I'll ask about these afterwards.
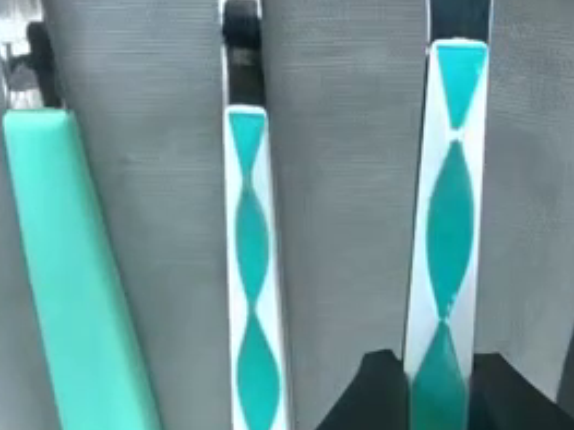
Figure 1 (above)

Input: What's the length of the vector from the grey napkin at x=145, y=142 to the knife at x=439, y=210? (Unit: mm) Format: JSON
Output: {"value_mm": 50}
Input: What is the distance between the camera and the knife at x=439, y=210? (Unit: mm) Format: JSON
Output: {"value_mm": 105}
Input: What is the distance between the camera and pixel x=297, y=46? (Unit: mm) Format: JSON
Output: {"value_mm": 111}
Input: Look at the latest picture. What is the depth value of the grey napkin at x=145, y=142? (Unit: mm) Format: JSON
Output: {"value_mm": 121}
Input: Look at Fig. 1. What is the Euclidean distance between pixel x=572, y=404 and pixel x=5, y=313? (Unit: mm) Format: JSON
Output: {"value_mm": 111}
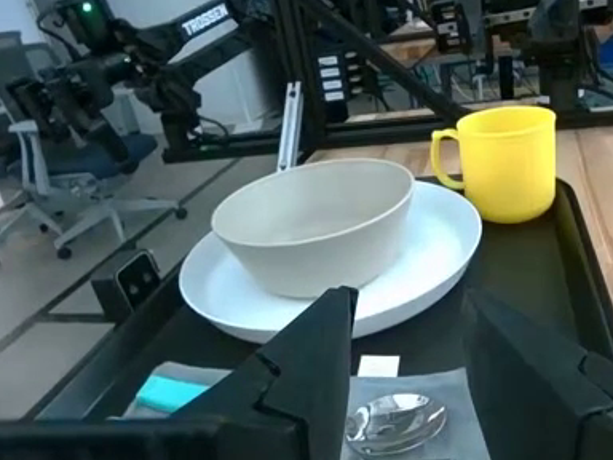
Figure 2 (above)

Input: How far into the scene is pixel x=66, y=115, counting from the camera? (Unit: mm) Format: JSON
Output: {"value_mm": 782}
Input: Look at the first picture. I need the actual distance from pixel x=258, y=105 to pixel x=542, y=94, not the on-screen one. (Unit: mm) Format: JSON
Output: {"value_mm": 44}
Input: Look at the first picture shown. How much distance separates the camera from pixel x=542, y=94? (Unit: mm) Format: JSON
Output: {"value_mm": 107}
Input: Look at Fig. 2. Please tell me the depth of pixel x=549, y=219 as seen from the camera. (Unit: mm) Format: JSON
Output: {"value_mm": 442}
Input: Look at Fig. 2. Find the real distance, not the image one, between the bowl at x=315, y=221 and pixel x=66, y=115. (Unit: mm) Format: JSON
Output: {"value_mm": 471}
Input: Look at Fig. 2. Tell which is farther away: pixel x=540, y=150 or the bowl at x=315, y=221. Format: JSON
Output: {"value": "bowl at x=315, y=221"}
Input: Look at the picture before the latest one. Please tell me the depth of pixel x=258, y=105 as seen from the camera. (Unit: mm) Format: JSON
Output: {"value_mm": 116}
